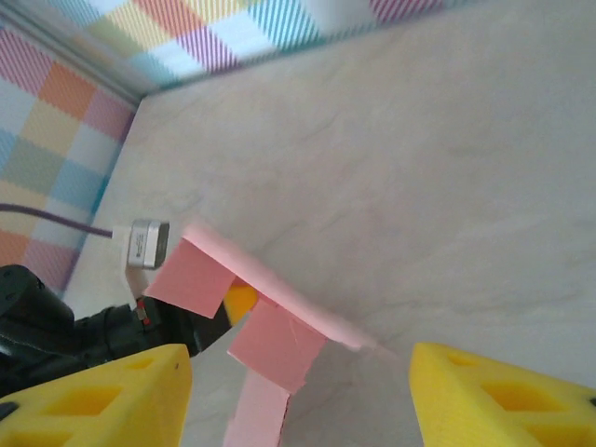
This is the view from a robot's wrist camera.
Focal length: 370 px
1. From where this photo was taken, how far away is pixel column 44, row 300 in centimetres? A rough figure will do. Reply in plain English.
Approximately 27 cm.
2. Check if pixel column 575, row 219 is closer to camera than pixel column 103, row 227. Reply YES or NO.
YES
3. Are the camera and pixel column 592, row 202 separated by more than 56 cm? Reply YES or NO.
NO
